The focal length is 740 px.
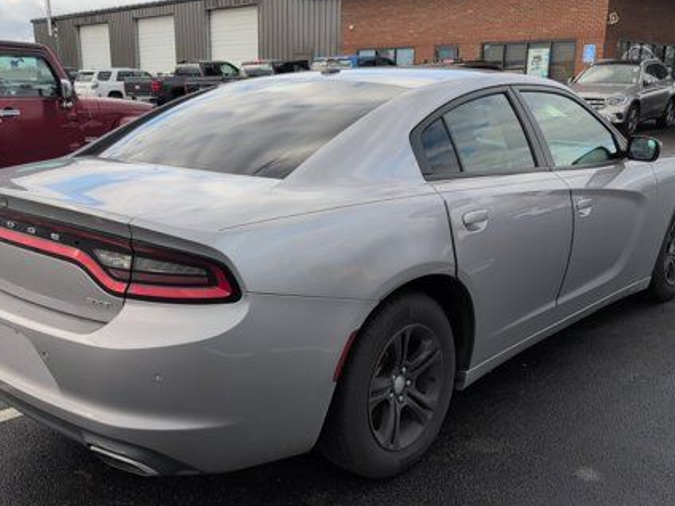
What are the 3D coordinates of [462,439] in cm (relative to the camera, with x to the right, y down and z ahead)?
(55, 83, 324)

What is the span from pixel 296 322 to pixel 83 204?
0.79 m

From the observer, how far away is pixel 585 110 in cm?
428

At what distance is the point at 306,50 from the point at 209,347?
32.2 m

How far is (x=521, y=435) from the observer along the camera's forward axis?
3.29 m

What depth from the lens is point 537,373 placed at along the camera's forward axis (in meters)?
3.99

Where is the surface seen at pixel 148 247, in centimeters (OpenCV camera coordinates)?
(-56, -2, 217)

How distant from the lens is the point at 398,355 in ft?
9.11

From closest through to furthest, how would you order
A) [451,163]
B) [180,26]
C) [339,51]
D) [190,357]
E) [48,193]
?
[190,357] < [48,193] < [451,163] < [339,51] < [180,26]

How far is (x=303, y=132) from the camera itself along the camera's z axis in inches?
117

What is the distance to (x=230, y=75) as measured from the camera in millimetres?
25879

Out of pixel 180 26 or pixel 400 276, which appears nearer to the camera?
pixel 400 276

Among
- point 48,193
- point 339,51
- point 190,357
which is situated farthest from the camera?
point 339,51

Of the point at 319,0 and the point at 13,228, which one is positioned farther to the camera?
the point at 319,0

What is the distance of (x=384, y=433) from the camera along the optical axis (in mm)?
2796

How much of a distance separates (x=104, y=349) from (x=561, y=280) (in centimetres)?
237

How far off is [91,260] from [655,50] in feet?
91.8

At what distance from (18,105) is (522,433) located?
6464mm

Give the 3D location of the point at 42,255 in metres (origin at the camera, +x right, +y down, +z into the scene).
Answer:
(-0.98, 0.01, 2.41)

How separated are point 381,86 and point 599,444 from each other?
183 centimetres

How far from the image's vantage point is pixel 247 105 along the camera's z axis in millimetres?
3429

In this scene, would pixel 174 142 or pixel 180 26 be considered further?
pixel 180 26

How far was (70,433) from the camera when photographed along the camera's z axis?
2.30m
